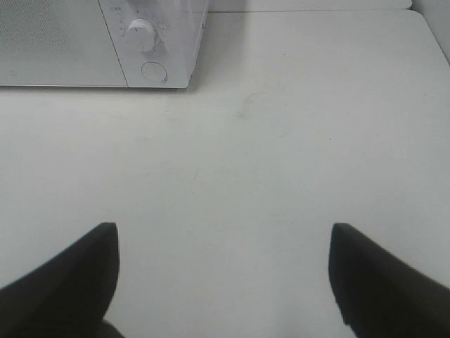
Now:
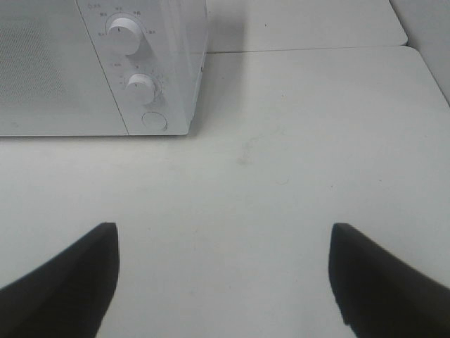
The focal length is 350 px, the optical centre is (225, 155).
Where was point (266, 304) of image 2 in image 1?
[260, 245]
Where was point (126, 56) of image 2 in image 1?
[126, 0]
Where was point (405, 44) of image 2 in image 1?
[409, 7]
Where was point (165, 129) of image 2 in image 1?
[165, 81]
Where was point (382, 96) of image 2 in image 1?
[384, 57]
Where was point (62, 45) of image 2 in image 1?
out of view
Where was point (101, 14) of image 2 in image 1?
out of view
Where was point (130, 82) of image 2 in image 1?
[130, 26]
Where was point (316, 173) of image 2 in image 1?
[314, 128]
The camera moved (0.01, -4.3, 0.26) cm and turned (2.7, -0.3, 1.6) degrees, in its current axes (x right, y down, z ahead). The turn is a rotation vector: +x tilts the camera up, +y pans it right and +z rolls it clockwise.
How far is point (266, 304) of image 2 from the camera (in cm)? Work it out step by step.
Match in image 1: (260, 245)
Lens distortion: small
Corrected for the turn = (260, 245) rotated by (-2.7, 0.3, -1.6) degrees = (265, 262)
Disparity in y = 262 − 304 = -42 px
Pixels from centre = 262 − 155 = 107 px
Depth = (focal length × move down − pixels from centre × move ahead) ÷ disparity = (350 × (-4.3) − 107 × 0.26) ÷ (-42) = (-1505 − 27.82) ÷ (-42) = -1532.82 ÷ (-42) = 36.5 cm
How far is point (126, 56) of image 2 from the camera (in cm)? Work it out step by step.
Match in image 1: (126, 0)
Lens distortion: small
Corrected for the turn = (126, 0) rotated by (-2.7, 0.3, -1.6) degrees = (126, 22)
Disparity in y = 22 − 56 = -34 px
Pixels from centre = 22 − 155 = -133 px
Depth = (focal length × move down − pixels from centre × move ahead) ÷ disparity = (350 × (-4.3) − (-133) × 0.26) ÷ (-34) = (-1505 − (-34.58)) ÷ (-34) = -1470.42 ÷ (-34) = 43.2 cm
